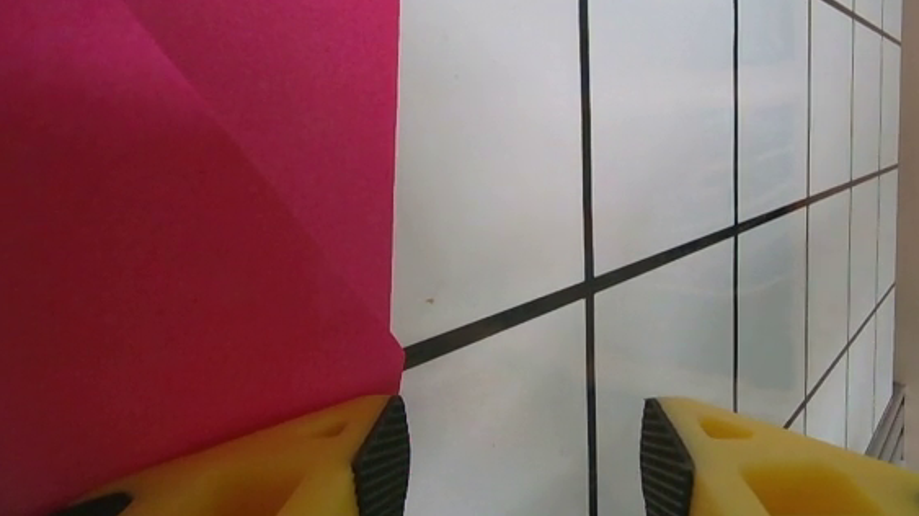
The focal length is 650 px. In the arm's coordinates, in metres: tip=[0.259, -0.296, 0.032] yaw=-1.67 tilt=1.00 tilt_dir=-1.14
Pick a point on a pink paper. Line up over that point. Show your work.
Pink paper: pixel (196, 13)
Spot straight below the gripper: (405, 391)
Offset right in the picture ≈ -0.037 m
Offset up in the picture ≈ 0.055 m
Picture right, in the arm's axes = (cos(yaw), sin(yaw)) = (cos(-1.67), sin(-1.67)) = (-0.099, -0.995)
Picture up, in the arm's axes = (-sin(yaw), cos(yaw)) = (0.995, -0.099)
Move = offset right × picture right + offset up × picture up = -0.037 × (-0.099, -0.995) + 0.055 × (0.995, -0.099) = (0.058, 0.031) m
Target = tip + move = (0.259, -0.296) + (0.058, 0.031) = (0.317, -0.265) m
Distance to move = √(0.058² + 0.031²) = 0.066 m
Lined up to begin with (within 0.02 m)? 0.066 ≥ 0.02, so no
